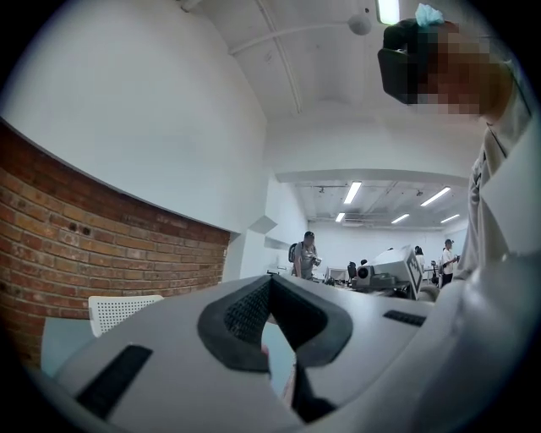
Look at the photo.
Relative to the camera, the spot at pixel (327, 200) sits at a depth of 4.36 m.
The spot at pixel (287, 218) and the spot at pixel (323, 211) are 3.07 m apart.
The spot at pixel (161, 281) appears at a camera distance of 0.60 m.
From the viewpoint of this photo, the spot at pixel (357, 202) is 4.40 m away.
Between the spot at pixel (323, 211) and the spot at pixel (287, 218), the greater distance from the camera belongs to the spot at pixel (323, 211).
